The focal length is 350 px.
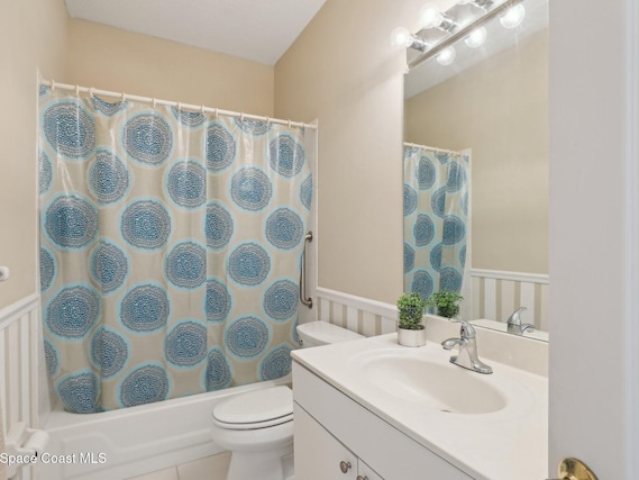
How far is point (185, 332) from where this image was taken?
74.6 inches

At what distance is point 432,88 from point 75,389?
2121 mm

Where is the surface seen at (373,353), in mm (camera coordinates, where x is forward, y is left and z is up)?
(1197, -185, -391)

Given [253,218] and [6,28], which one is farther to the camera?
[253,218]

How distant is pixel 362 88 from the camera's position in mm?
1722

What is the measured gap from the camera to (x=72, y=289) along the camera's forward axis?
1642 mm

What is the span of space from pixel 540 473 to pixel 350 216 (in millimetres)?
1374

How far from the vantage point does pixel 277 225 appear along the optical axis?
6.93ft

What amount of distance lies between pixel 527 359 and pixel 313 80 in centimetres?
189

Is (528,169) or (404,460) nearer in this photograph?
(404,460)

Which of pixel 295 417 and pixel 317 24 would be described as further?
pixel 317 24

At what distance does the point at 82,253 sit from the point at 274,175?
1087mm

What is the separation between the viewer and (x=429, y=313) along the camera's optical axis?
1383 mm

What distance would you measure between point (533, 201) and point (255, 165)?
148cm

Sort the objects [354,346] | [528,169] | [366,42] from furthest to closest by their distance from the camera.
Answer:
[366,42], [354,346], [528,169]

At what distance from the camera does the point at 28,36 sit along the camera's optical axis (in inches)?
51.7

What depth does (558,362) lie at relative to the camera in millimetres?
402

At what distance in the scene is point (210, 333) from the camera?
2.01 metres

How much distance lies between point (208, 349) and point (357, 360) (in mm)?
1179

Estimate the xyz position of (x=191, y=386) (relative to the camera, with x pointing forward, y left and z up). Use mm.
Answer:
(1927, 720, -819)

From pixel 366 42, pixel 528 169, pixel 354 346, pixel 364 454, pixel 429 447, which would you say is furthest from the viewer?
pixel 366 42

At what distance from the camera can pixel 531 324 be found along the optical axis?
1.03m

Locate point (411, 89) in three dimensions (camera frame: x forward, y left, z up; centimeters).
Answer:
(144, -38, 63)
